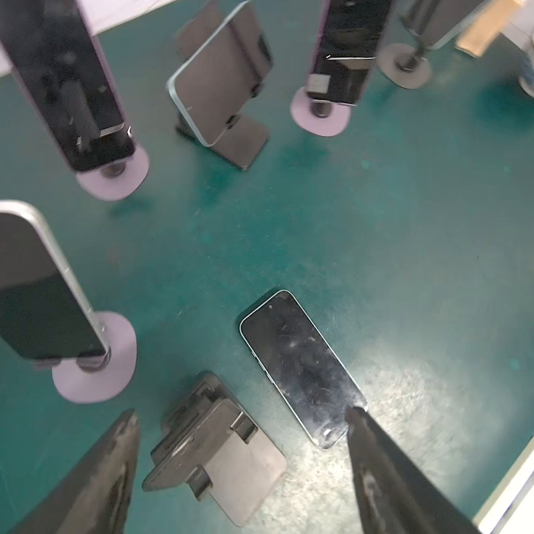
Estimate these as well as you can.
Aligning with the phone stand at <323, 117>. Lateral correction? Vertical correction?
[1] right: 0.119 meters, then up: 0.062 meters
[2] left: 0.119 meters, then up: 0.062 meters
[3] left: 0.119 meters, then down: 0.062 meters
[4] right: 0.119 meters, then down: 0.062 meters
1
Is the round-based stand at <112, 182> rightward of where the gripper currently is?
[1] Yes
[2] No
2
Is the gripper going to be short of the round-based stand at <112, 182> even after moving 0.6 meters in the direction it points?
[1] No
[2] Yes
1
